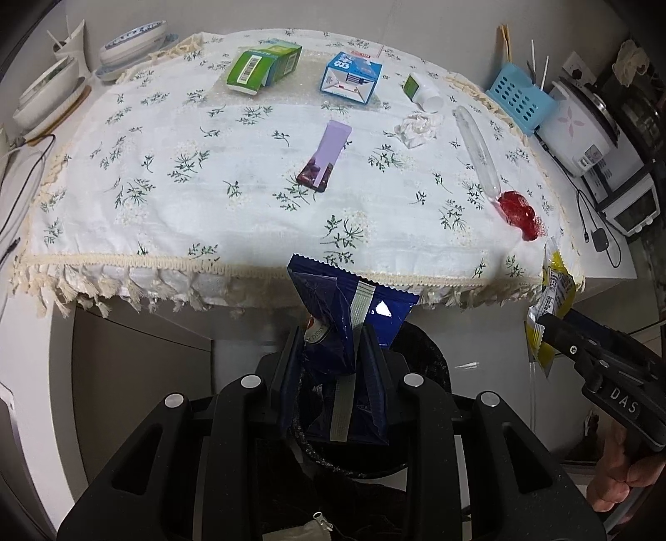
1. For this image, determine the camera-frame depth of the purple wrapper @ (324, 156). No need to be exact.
Approximately 23 centimeters.
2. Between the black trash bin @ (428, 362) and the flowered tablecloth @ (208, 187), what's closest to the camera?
The flowered tablecloth.
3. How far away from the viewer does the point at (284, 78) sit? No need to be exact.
Approximately 28 centimeters.
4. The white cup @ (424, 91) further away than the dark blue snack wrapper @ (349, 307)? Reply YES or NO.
YES.
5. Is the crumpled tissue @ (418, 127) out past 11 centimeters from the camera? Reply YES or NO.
YES.
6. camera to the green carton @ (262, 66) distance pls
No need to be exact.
Approximately 22 centimeters.
